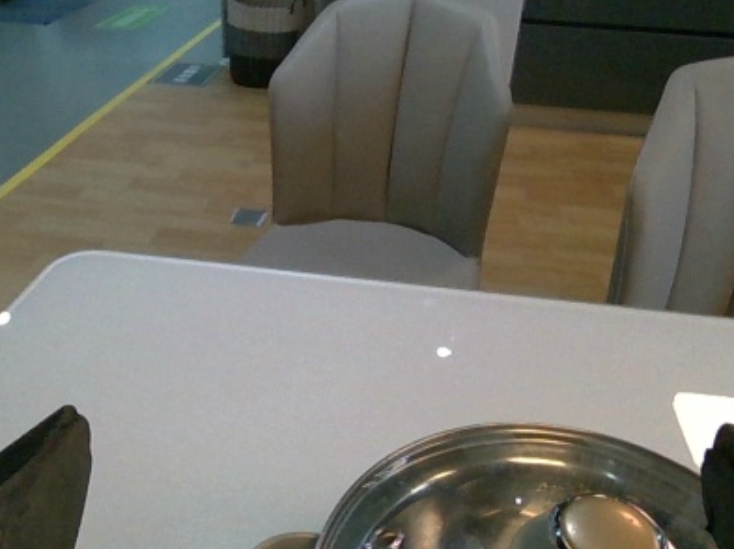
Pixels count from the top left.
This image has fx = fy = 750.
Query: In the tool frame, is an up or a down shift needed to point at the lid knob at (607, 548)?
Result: down
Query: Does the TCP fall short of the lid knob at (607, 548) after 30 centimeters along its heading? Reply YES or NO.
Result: NO
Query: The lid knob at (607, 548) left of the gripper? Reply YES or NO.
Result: NO
